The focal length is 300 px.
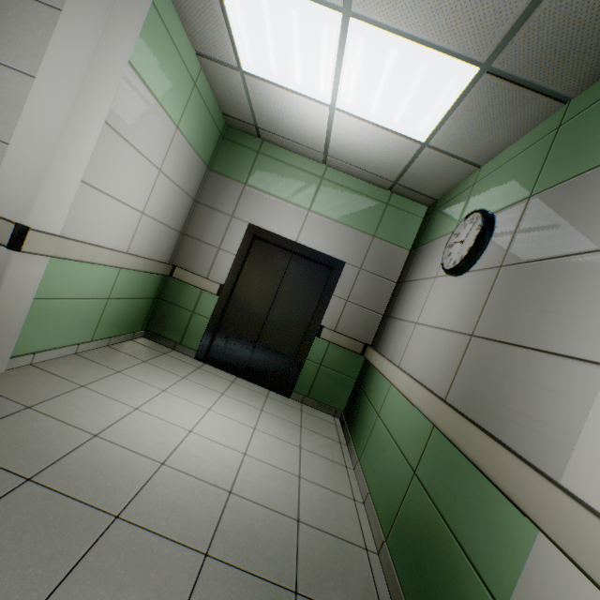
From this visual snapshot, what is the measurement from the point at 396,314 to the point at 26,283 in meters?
3.58

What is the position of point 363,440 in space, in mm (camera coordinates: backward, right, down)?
(-3145, 663, 1469)

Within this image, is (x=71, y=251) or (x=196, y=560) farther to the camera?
(x=71, y=251)

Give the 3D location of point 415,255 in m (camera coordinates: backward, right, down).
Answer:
(-3.93, 1.52, -0.58)

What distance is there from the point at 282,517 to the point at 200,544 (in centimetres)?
61

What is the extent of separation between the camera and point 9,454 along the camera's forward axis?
1.66 meters

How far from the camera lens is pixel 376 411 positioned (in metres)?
3.11

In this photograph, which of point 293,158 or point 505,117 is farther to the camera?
point 293,158

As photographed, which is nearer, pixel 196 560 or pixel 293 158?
pixel 196 560

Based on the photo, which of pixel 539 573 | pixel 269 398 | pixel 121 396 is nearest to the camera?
pixel 539 573

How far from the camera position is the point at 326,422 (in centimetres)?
399

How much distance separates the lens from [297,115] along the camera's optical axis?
3.39 metres

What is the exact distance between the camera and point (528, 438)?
1308 millimetres

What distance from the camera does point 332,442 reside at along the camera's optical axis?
11.4 feet

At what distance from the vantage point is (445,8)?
1.75 meters

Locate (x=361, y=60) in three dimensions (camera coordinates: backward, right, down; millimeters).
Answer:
(-2330, 477, -1860)

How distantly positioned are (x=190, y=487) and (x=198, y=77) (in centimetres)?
387

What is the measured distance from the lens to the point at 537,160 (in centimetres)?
208

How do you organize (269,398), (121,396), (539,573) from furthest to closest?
(269,398)
(121,396)
(539,573)

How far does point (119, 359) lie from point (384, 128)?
3747mm

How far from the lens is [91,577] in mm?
1251

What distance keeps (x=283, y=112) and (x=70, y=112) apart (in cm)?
214

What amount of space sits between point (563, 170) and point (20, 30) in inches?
143
